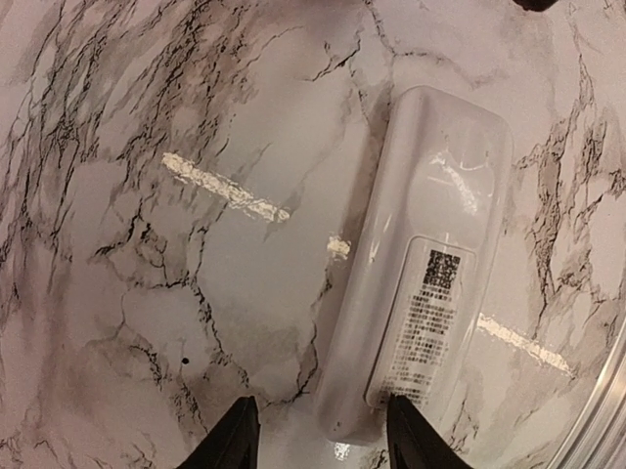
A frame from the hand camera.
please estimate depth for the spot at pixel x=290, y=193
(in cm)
12 cm
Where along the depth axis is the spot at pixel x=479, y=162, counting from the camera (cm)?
10 cm
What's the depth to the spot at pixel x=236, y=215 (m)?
0.12 m
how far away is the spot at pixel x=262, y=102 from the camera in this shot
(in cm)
12 cm
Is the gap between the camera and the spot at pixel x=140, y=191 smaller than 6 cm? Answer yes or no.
no
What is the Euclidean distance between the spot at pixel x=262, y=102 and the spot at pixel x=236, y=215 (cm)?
4 cm
